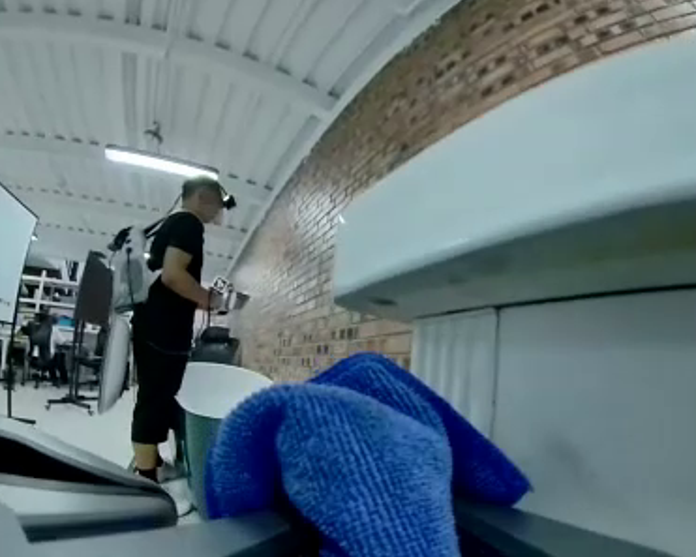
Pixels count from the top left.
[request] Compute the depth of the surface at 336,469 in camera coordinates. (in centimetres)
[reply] approx. 5.4 cm
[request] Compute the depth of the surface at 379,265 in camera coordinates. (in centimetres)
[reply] approx. 10.3 cm
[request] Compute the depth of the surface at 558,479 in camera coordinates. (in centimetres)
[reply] approx. 6.2 cm
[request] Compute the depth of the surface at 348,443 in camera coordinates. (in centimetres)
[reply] approx. 5.6 cm
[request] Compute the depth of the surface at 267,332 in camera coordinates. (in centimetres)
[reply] approx. 220.5 cm
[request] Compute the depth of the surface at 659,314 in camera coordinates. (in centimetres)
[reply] approx. 5.4 cm
